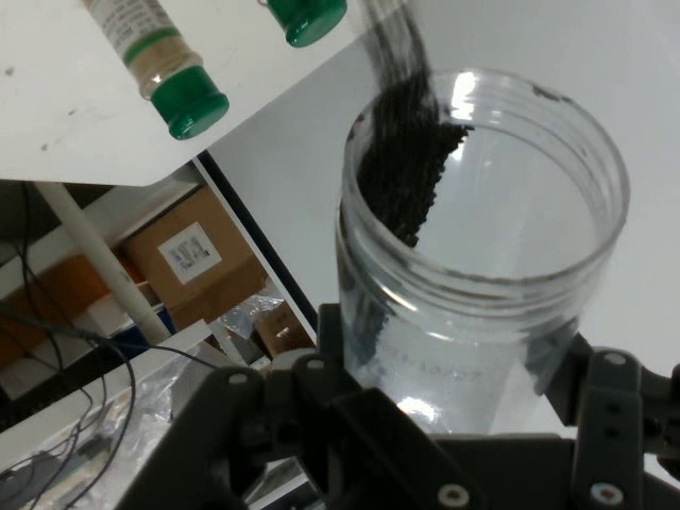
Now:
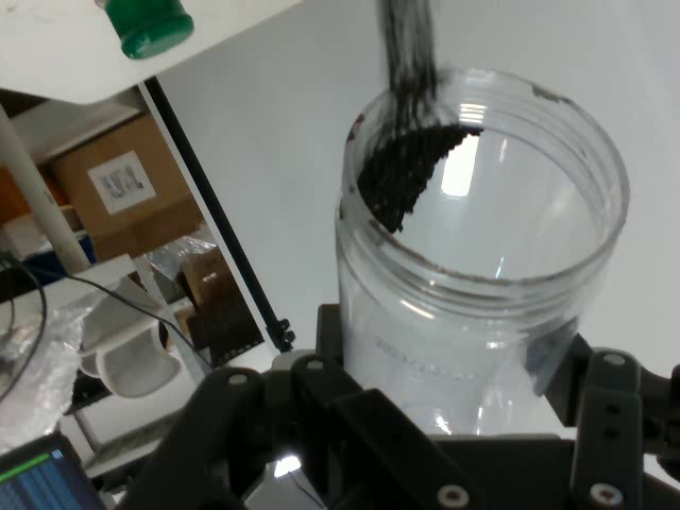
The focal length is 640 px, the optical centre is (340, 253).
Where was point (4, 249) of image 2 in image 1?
[91, 330]
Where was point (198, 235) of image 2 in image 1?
[265, 292]
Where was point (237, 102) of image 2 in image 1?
[284, 161]
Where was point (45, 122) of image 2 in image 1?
[114, 208]
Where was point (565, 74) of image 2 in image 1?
[599, 82]
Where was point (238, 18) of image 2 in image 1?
[273, 85]
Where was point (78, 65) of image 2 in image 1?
[136, 152]
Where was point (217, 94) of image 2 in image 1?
[265, 156]
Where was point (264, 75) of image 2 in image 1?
[306, 132]
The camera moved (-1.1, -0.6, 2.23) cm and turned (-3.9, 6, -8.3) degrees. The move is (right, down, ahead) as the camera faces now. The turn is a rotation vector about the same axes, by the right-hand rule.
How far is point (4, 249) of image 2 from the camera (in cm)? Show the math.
Same point in image 1: (91, 330)
Lens distortion: small
With the camera's turn undone = (91, 330) rotated by (3.9, -6, 8.3) degrees = (6, 246)
Shift in y = 246 - 249 = -3 px, too small to triangulate
Depth by eye ~ 112.6 cm
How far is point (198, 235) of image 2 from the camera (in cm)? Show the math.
Same point in image 1: (265, 292)
Lens distortion: small
With the camera's turn undone = (265, 292) rotated by (3.9, -6, 8.3) degrees = (195, 232)
Shift in x = 195 - 198 = -3 px, too small to triangulate
Depth by eye ~ 128.9 cm
